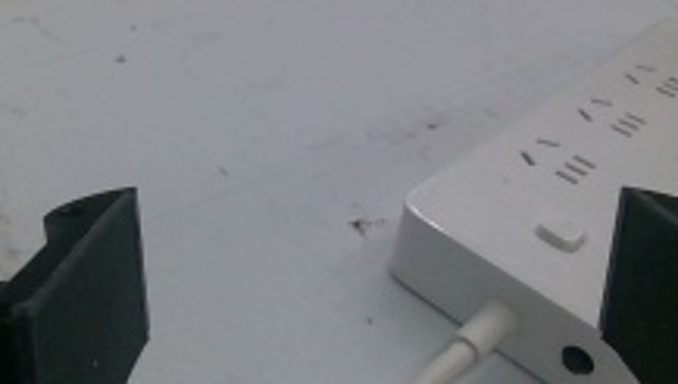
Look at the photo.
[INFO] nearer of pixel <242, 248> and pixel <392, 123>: Pixel <242, 248>
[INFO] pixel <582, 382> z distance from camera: 18.5 centimetres
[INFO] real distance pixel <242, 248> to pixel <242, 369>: 5.0 centimetres
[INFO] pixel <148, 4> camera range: 36.9 centimetres
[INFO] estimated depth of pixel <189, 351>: 19.4 centimetres
